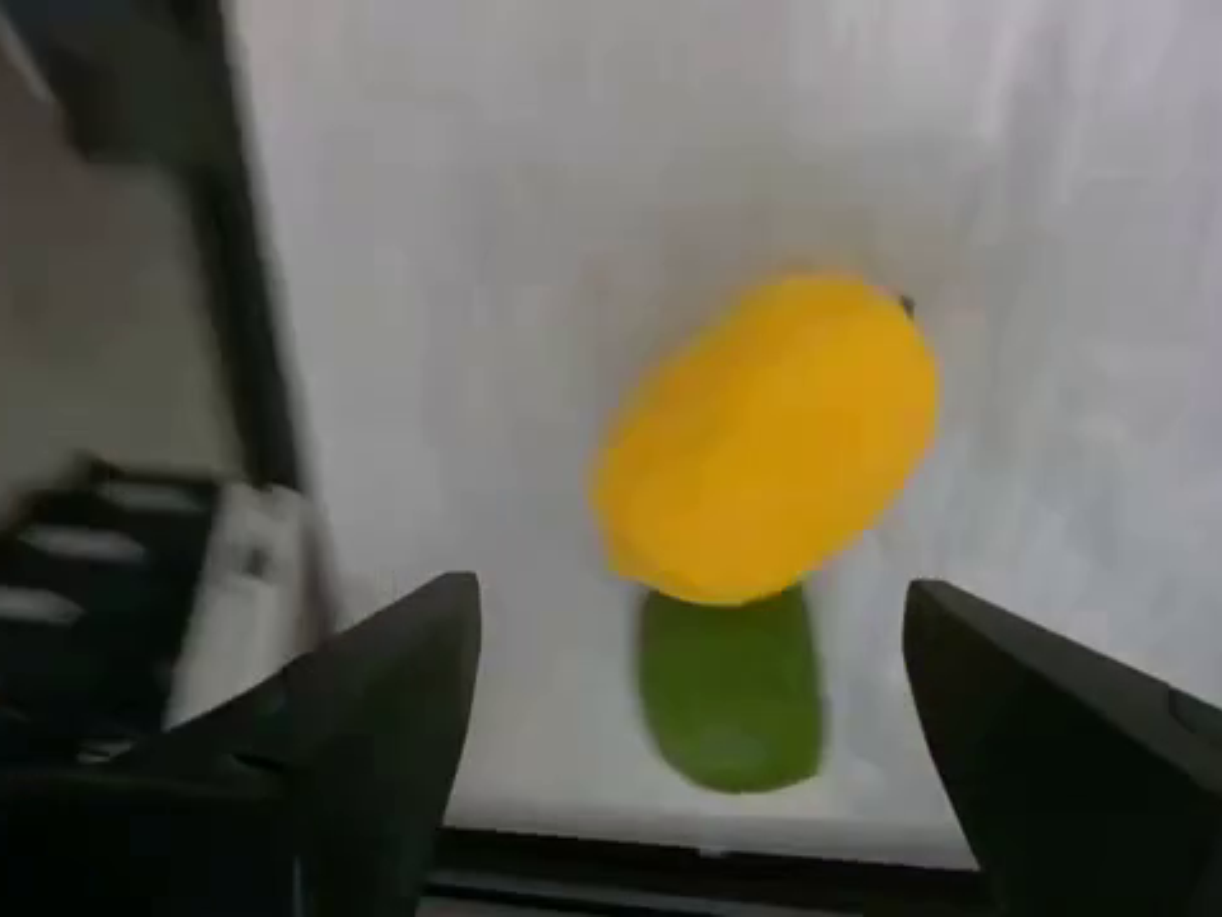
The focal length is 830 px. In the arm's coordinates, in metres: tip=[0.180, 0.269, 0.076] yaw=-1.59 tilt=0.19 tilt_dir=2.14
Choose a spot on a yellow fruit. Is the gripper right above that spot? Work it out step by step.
Yellow fruit: pixel (775, 431)
Going straight down, the gripper lands at: (718, 490)
Gap right in the picture ≈ 0.009 m
Gap up in the picture ≈ 0.010 m
Picture right, in the arm's axes = (cos(yaw), sin(yaw)) = (cos(-1.59), sin(-1.59)) = (-0.019, -1.000)
Picture up, in the arm's axes = (-sin(yaw), cos(yaw)) = (1.000, -0.019)
Move = gap right × picture right + gap up × picture up = 0.009 × (-0.019, -1.000) + 0.010 × (1.000, -0.019) = (0.010, -0.009) m
Goal = tip + move = (0.180, 0.269) + (0.010, -0.009) = (0.190, 0.260) m
Distance to move = √(0.010² + (-0.009)²) = 0.013 m
Lined up (within 0.02 m)? 0.013 < 0.02, so yes
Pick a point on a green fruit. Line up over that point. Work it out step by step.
Green fruit: pixel (729, 658)
Going straight down, the gripper lands at: (718, 490)
Gap right in the picture ≈ 0.004 m
Gap up in the picture ≈ -0.043 m
Picture right, in the arm's axes = (cos(yaw), sin(yaw)) = (cos(-1.59), sin(-1.59)) = (-0.019, -1.000)
Picture up, in the arm's axes = (-sin(yaw), cos(yaw)) = (1.000, -0.019)
Move = gap right × picture right + gap up × picture up = 0.004 × (-0.019, -1.000) + (-0.043) × (1.000, -0.019) = (-0.043, -0.003) m
Goal = tip + move = (0.180, 0.269) + (-0.043, -0.003) = (0.137, 0.266) m
Distance to move = √((-0.043)² + (-0.003)²) = 0.043 m
Lined up to begin with (within 0.02 m)? 0.043 ≥ 0.02, so no
